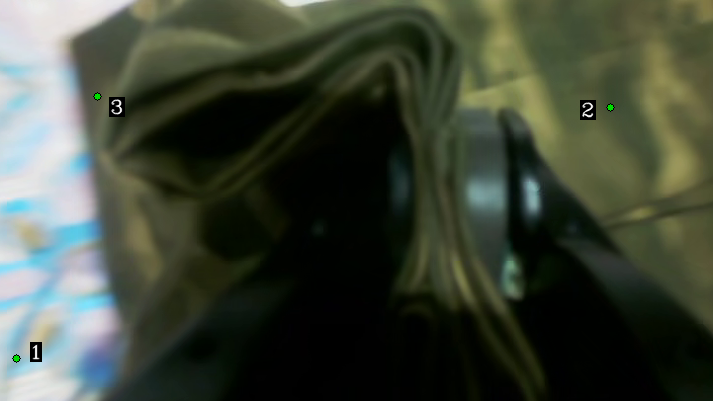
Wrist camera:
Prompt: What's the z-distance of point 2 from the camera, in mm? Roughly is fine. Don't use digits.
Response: two hundred one millimetres

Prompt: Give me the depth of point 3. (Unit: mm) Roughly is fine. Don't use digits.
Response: two hundred three millimetres

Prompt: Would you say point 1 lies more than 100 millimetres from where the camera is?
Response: yep

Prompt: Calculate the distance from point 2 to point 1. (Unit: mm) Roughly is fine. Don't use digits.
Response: two hundred twenty-four millimetres

